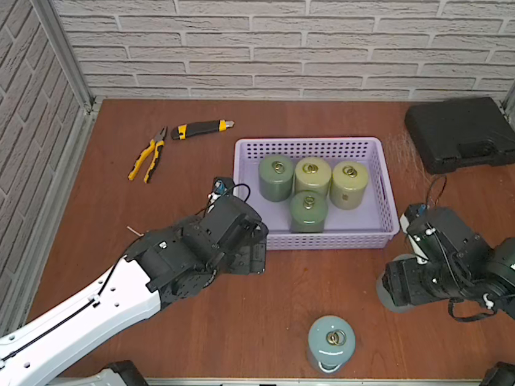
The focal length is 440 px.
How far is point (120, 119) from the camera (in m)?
1.20
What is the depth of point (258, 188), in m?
1.03
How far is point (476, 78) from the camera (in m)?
1.21
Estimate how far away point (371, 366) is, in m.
0.81
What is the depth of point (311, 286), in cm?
90.6
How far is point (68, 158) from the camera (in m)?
1.16
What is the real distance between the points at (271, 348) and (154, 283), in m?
0.42
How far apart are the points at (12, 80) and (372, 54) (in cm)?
83.5
